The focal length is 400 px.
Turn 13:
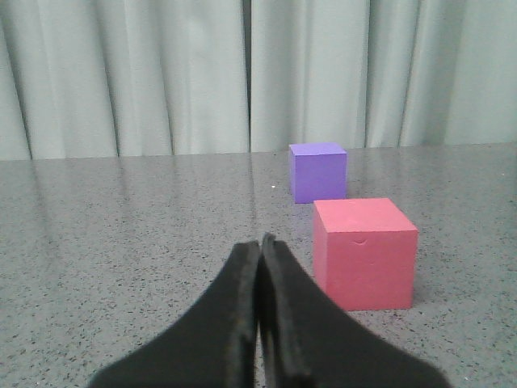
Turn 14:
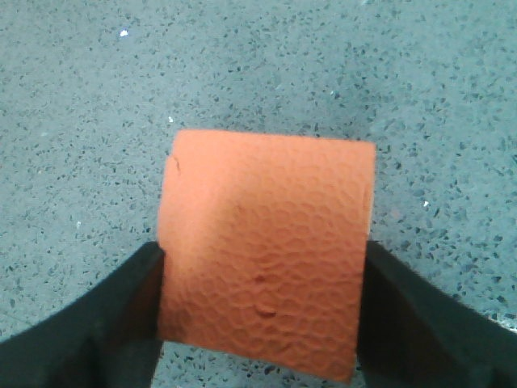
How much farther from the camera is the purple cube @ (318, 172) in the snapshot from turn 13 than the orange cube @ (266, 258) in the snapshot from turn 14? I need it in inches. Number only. 14.3
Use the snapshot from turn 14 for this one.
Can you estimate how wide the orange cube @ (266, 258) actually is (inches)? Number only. 2.1
